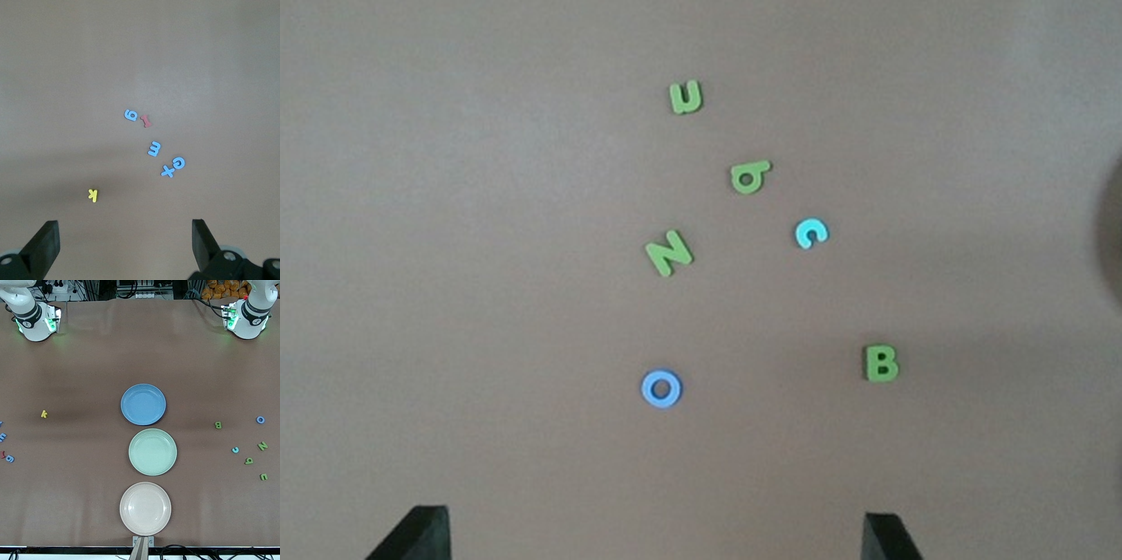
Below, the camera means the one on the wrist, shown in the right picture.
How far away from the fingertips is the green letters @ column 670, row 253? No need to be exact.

The green letters @ column 670, row 253 is 43 cm away.

